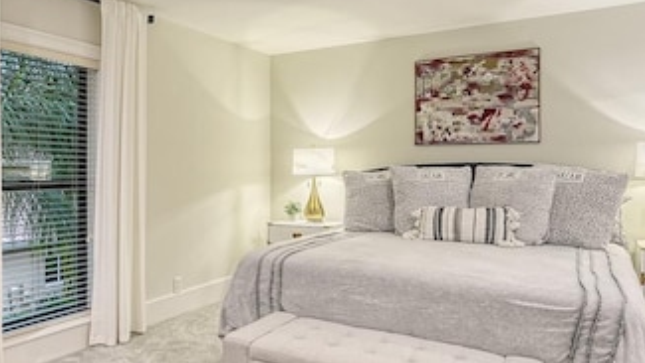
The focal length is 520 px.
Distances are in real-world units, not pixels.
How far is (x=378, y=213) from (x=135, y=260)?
1961 millimetres

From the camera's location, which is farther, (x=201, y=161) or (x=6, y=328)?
(x=201, y=161)

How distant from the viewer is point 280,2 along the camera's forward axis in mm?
3932

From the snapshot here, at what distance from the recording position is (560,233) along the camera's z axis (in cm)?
380

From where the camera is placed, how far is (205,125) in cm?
470

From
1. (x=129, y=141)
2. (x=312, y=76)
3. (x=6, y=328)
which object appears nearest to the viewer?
(x=6, y=328)

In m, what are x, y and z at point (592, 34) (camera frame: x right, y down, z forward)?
(2.05, -1.14, 4.41)

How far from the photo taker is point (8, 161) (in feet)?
10.1

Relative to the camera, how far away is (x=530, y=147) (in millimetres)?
4614

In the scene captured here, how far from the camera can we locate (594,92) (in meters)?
4.42

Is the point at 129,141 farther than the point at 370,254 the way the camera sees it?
Yes

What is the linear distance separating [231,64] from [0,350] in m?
3.20

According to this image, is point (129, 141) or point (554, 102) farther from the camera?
point (554, 102)

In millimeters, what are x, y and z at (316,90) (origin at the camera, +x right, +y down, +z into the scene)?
(-99, -939, 5440)

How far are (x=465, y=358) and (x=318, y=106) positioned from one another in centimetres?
353

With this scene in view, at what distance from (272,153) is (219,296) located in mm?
1663

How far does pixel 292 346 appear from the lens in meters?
2.39

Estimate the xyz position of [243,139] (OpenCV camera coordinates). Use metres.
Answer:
(-0.83, -0.42, 5.22)

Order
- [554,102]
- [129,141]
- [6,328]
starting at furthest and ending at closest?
[554,102] → [129,141] → [6,328]

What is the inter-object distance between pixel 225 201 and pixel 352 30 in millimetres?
1969

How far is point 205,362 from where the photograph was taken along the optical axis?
3310mm

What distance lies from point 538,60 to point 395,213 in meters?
1.73

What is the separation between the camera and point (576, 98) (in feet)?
14.7
